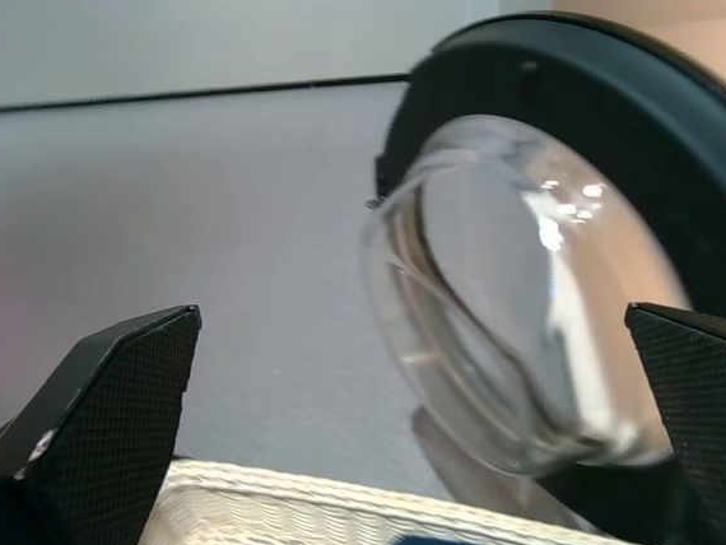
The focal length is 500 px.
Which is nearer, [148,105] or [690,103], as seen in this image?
[690,103]

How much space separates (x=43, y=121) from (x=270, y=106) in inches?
37.70

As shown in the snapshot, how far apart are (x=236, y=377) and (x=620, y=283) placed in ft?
2.58

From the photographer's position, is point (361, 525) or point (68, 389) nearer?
point (68, 389)

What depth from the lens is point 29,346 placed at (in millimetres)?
1089

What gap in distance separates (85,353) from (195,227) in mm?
1331

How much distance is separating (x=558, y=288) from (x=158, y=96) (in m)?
2.07

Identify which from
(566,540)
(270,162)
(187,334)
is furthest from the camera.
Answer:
(270,162)

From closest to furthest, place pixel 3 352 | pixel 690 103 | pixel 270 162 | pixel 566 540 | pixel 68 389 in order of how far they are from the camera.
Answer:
pixel 68 389
pixel 690 103
pixel 566 540
pixel 3 352
pixel 270 162

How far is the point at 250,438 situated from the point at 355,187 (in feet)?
2.48

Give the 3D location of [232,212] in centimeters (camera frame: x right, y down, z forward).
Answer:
(-35.6, -16.5, 136.4)

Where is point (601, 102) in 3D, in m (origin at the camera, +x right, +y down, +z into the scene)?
(0.126, -0.090, 0.259)

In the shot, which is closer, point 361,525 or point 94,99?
point 361,525

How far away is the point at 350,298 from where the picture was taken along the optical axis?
3.459 ft

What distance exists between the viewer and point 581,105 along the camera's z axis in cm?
27.1

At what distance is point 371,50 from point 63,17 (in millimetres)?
1121

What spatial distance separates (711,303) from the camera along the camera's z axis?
253 mm

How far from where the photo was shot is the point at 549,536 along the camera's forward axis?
33.1 cm

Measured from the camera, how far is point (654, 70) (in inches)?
9.78

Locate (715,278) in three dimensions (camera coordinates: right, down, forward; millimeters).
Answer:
(177, 3, 245)

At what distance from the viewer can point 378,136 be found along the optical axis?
1563 mm

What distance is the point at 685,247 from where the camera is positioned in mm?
252

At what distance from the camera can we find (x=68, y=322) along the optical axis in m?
1.13
